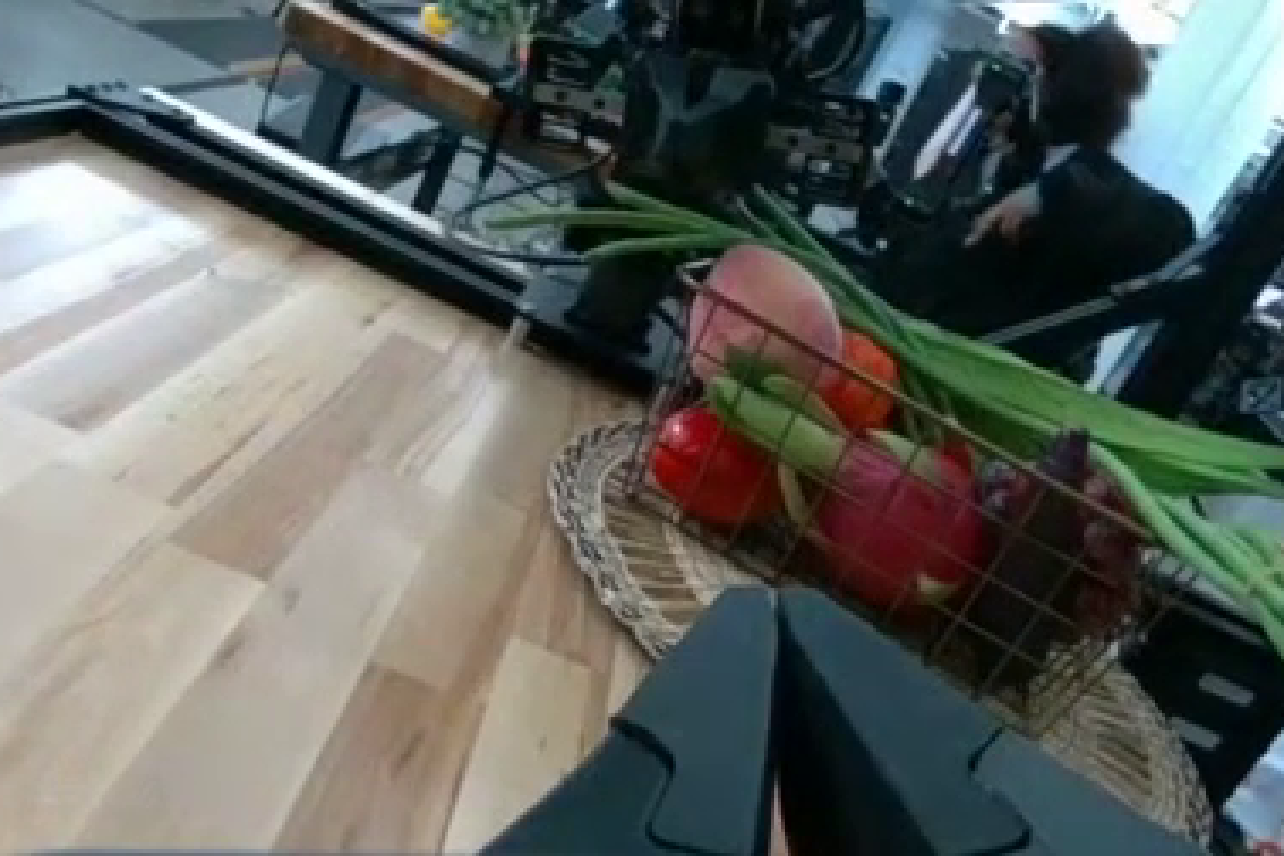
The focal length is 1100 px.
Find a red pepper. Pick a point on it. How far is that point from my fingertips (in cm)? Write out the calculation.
Where the fingertips would meet: at (791, 642), depth ≈ 11.0 cm
Red pepper: at (708, 463), depth ≈ 57.9 cm
Ahead = object depth - fingertip depth = 57.9 - 11.0 = 46.9 cm
Right of the fingertips ≈ 0.0 cm
Down from the fingertips ≈ -1.2 cm
Total distance = √(ahead² + right² + down²) = √(46.9² + 0.0² + (-1.2)²) = 46.9 cm
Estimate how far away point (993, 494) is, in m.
0.550
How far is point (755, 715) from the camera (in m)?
0.076
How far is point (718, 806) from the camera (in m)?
0.064
